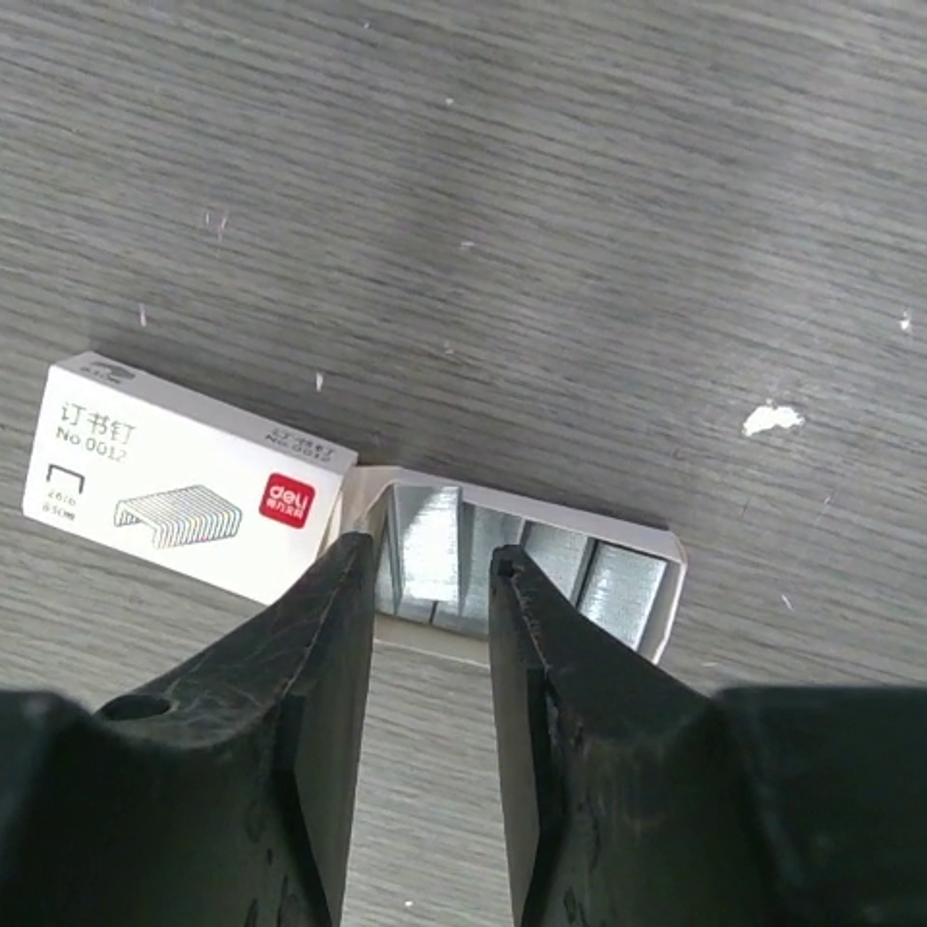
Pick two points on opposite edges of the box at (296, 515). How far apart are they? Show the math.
Real span ≈ 11.9 cm
Edges: (35, 435), (669, 631)
Apparent span = √((669 - 35)² + (631 - 435)²) = 664 px
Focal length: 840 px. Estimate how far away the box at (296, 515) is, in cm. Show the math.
Depth = focal length × real span / apparent span = 840 × 11.9 / 664 = 15.1 cm
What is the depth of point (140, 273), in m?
0.15
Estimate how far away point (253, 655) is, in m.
0.09
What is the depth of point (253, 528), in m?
0.15
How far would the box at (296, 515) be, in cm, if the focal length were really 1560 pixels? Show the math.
Depth = focal length × real span / apparent span = 1560 × 11.9 / 664 = 28.0 cm
